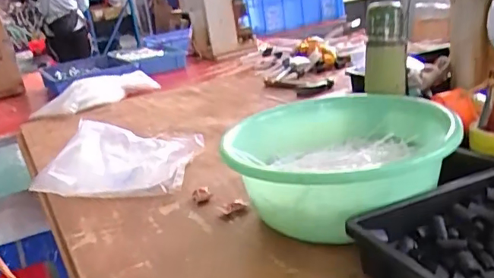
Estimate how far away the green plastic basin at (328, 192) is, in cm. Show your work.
Endpoints: (219, 146), (458, 146)
Real span: about 33.2 cm
Apparent span = 458 - 219 = 239 px
Focal length: about 510 px
Distance from the camera = focal length * real span / apparent span = 510 * 33.2 / 239 = 70.8 cm
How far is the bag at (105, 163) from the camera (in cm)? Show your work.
Endpoints: (29, 188), (203, 138)
Real span: about 32.1 cm
Apparent span = sqrt((203 - 29)^2 + (188 - 138)^2) = 181 px
Distance from the camera = focal length * real span / apparent span = 510 * 32.1 / 181 = 90.4 cm
